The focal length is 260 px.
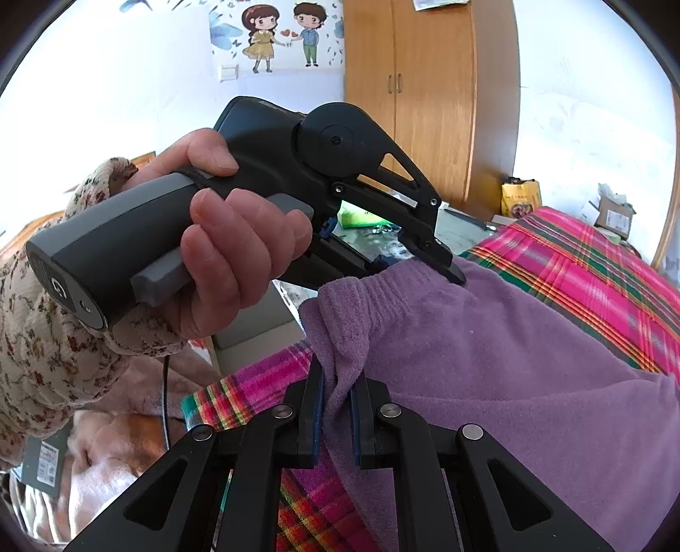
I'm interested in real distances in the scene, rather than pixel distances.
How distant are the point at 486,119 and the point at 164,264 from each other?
1161mm

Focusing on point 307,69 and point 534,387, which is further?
point 307,69

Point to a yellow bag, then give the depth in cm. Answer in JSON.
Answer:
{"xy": [521, 198], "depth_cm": 96.7}

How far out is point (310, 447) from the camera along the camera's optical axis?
0.06 meters

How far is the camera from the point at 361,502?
0.254 feet

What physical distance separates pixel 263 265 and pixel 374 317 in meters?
0.06

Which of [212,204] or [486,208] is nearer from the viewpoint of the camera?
[212,204]

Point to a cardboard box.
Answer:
[611,216]

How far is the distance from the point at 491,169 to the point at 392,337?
1201mm

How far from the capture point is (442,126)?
792 millimetres

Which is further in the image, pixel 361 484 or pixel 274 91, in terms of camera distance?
pixel 274 91

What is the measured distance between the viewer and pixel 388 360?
12.0 centimetres

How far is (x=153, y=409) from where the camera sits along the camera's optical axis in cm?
33.0

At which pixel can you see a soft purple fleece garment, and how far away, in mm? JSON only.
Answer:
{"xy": [488, 349], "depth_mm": 120}

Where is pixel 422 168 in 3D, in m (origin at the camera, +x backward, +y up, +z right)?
(-0.957, 0.506, 0.344)

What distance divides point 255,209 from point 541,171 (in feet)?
4.74

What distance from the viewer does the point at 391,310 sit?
0.425ft

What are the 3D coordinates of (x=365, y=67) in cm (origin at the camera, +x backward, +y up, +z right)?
(-90.0, 106.2, 12.6)

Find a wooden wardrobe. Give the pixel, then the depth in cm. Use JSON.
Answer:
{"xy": [428, 97], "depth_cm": 76.6}

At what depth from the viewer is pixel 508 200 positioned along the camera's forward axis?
1022 mm

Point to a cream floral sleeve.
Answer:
[51,339]

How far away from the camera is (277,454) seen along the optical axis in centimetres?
6.1
